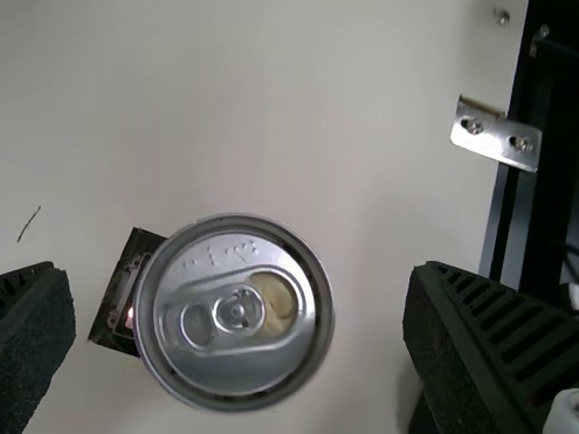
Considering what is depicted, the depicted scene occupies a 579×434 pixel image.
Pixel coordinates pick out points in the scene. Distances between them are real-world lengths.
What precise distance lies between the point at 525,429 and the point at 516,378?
0.41 inches

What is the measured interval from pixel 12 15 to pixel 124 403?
246 millimetres

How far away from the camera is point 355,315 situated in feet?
0.932

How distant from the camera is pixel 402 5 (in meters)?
0.345

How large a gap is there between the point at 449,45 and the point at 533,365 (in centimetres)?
31.6

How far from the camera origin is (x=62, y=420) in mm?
237

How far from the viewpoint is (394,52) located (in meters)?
0.334

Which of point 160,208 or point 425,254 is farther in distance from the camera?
point 425,254

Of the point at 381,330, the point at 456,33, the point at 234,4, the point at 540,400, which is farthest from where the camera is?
the point at 456,33

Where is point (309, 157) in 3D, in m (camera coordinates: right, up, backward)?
(0.013, 0.039, -0.302)

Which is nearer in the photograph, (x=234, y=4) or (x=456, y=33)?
(x=234, y=4)

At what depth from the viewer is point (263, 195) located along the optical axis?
11.38 inches

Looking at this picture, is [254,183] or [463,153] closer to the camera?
[254,183]

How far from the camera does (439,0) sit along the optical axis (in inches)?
13.89

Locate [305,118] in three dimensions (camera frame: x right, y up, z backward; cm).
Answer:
(1.1, 6.5, -30.7)

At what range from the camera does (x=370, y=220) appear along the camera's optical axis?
11.84 inches

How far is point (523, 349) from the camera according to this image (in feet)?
0.274

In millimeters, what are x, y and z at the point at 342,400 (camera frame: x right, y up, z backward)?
(31, -110, -271)

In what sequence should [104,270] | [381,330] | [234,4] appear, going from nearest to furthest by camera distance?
[104,270] → [381,330] → [234,4]

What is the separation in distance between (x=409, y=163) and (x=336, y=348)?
0.134 m

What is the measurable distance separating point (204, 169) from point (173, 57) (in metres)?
0.078

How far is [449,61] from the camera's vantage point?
34.2cm

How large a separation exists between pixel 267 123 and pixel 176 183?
7.1 centimetres
